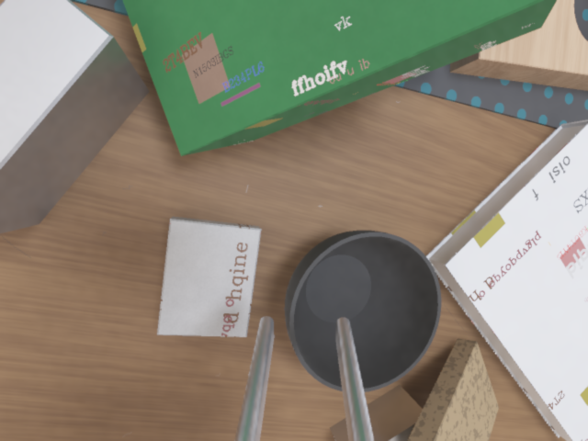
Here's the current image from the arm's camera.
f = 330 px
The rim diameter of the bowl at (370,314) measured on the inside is 7.7 cm.
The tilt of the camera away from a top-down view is 16 degrees.
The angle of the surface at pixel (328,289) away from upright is 90 degrees.
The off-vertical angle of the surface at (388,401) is 0 degrees.
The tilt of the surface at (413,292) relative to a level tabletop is 74 degrees.
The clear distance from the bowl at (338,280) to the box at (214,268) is 1.8 cm.
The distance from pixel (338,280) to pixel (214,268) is 7.5 cm.
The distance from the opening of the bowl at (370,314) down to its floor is 3.9 cm.
